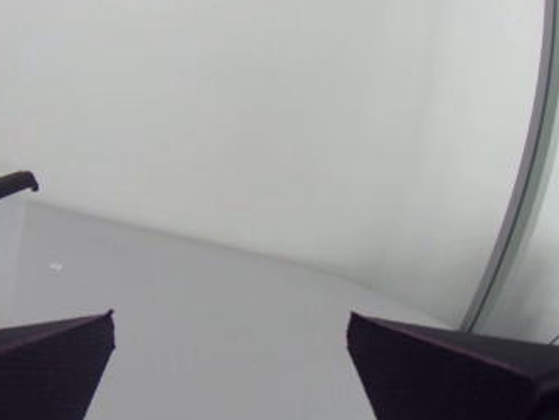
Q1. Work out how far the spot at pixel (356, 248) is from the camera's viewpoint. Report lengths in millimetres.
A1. The camera is 858mm from the spot at pixel (356, 248).

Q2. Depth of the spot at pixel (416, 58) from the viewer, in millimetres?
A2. It's roughly 768mm from the lens.

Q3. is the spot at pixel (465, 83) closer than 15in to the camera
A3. nope

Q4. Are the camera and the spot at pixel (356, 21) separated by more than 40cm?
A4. yep

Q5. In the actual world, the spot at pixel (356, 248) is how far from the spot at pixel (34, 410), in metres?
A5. 0.835m

